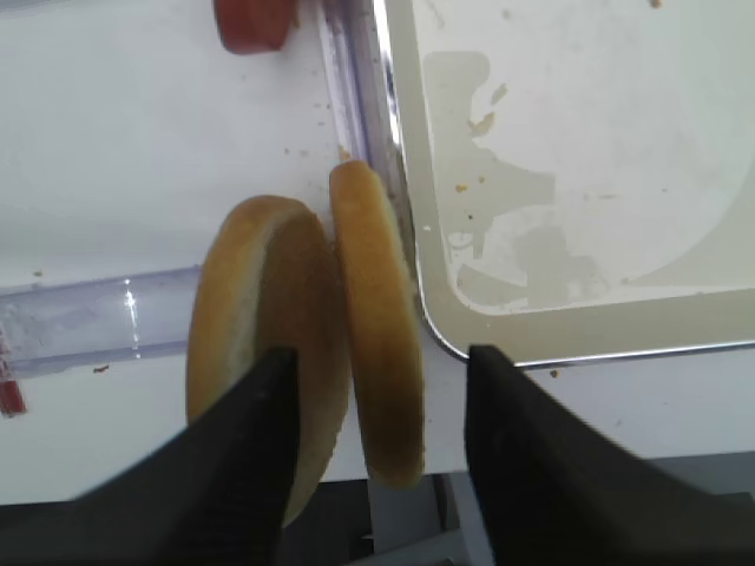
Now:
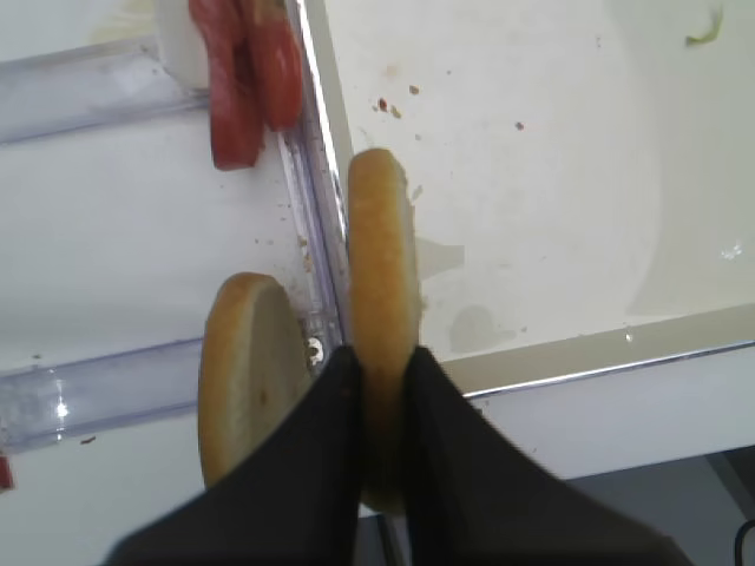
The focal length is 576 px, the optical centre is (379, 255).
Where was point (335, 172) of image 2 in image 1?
[389, 63]
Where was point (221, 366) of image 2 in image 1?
[215, 331]
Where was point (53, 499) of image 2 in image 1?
[66, 427]
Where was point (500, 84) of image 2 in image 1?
out of view
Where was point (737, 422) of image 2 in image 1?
out of view
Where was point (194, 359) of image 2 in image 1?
hidden
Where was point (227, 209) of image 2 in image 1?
[250, 108]
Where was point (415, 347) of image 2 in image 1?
on the gripper
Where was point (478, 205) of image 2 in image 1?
[581, 115]
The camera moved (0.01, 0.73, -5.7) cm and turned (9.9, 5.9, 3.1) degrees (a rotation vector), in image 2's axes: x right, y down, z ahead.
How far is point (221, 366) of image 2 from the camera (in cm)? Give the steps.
In image 1: (215, 331)
Lens distortion: small
Corrected for the turn = (215, 331) rotated by (-9.9, -5.9, -3.1) degrees = (148, 452)
Parallax in y = 452 − 366 = 86 px
Pixels from centre = 452 − 255 = 197 px
Depth = (focal length × move down − pixels from centre × move ahead) ÷ parallax = (576 × 0.73 − 197 × (-5.7)) ÷ 86 = (420.48 − (-1122.9)) ÷ 86 = 1543.38 ÷ 86 = 17.9 cm
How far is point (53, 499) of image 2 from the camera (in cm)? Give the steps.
In image 1: (66, 427)
Lens distortion: small
Corrected for the turn = (66, 427) rotated by (-9.9, -5.9, -3.1) degrees = (-30, 581)
Parallax in x = -30 − 53 = -83 px
Pixels from centre = -30 − 379 = -409 px
Depth = (focal length × move right − pixels from centre × move ahead) ÷ parallax = (576 × 0.01 − (-409) × (-5.7)) ÷ (-83) = (5.76 − 2331.3) ÷ (-83) = -2325.54 ÷ (-83) = 28.0 cm
